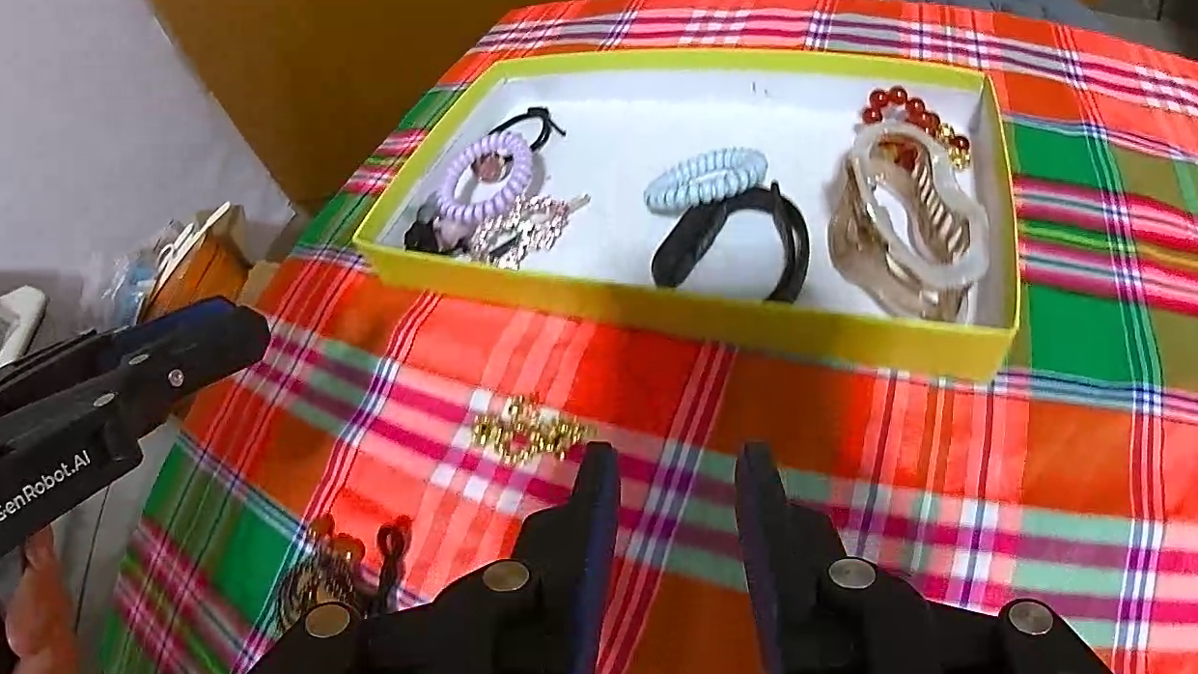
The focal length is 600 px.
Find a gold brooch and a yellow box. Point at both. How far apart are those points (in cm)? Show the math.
Gold brooch: at (518, 434), depth ≈ 21.5 cm
Yellow box: at (968, 351), depth ≈ 17.6 cm
Gap across the image ≈ 15.7 cm
Depth gap = 21.5 − 17.6 = 3.9 cm
Distance = √(gap across the image² + depth gap²) = √(15.7² + 3.9²) = 16.2 cm
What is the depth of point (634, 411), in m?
0.21
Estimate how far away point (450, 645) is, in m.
0.06
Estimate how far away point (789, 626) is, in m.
0.07
